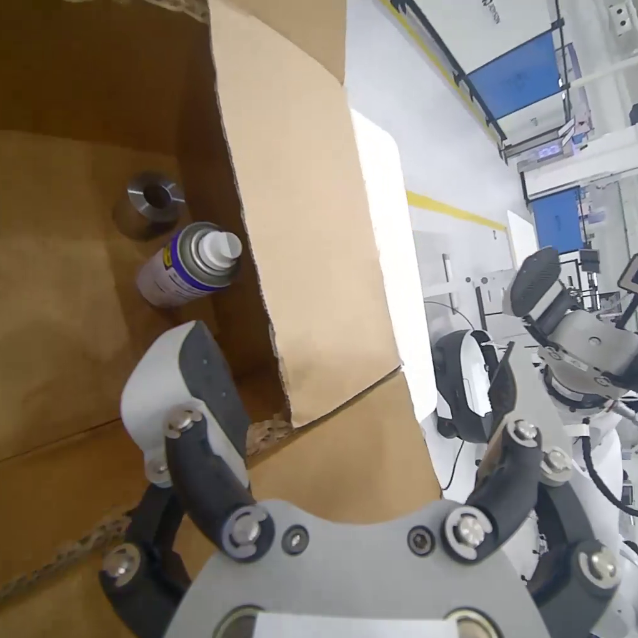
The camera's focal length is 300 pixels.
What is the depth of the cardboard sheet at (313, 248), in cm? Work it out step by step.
Actual span ≈ 22.9 cm
Edges: (265, 25), (347, 399)
Span in pixels = sqrt((347 - 265)^2 + (399 - 25)^2) = 383 px
Depth = focal length * actual span / span in pixels = 300 * 22.9 / 383 = 17.9 cm
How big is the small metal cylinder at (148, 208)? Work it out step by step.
Actual span ≈ 5.5 cm
Edges: (131, 237), (167, 178)
Span in pixels = sqrt((167 - 131)^2 + (237 - 178)^2) = 69 px
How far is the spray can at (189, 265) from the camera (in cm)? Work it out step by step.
Actual span ≈ 4.0 cm
Edges: (168, 244), (214, 291)
Span in pixels = sqrt((214 - 168)^2 + (291 - 244)^2) = 66 px
Depth = focal length * actual span / span in pixels = 300 * 4.0 / 66 = 18.2 cm
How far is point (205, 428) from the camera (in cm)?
7.6
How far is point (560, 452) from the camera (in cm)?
7.8
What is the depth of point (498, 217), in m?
3.99
